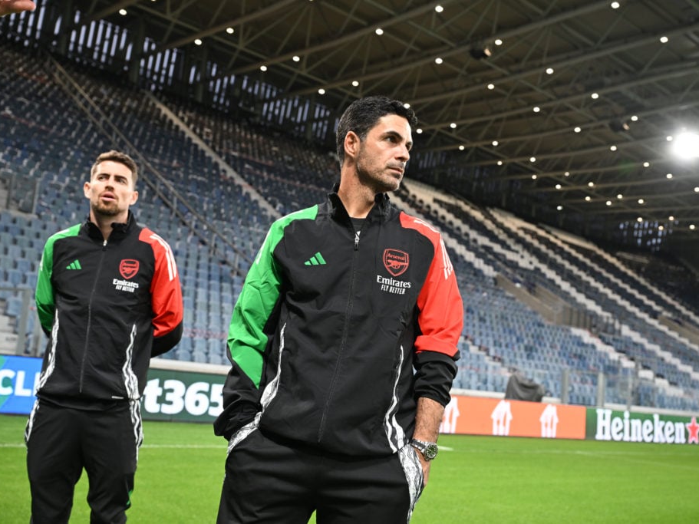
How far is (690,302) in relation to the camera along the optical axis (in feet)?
142

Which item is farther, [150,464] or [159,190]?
[159,190]

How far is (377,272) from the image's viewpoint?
235 centimetres

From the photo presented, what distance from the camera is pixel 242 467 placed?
88.6 inches

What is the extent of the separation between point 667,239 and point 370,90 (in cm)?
2840

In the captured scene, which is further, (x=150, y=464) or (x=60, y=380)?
(x=150, y=464)

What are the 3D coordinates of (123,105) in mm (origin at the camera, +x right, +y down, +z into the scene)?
(-7218, -4991, 24998)

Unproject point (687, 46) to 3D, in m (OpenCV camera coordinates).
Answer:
(9.82, -6.27, 22.85)

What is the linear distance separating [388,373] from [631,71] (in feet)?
81.3

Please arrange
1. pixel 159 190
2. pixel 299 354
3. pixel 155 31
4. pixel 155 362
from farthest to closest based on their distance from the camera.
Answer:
pixel 155 31 → pixel 159 190 → pixel 155 362 → pixel 299 354

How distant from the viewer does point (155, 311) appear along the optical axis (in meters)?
3.62

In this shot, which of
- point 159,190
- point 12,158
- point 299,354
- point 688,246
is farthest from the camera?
point 688,246

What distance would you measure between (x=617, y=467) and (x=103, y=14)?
19612 mm

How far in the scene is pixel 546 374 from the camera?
22.1 m

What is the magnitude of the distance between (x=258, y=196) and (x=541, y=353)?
10638 millimetres

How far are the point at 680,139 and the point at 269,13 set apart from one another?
1476 cm

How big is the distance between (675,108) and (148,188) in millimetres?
16845

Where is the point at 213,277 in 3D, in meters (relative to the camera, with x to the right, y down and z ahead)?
(-3.20, 0.36, 18.48)

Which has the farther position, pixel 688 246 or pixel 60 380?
pixel 688 246

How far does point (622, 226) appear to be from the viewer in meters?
47.4

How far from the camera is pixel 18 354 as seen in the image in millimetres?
10794

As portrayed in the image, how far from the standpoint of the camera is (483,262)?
31.8 metres

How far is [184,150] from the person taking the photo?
24.5 metres
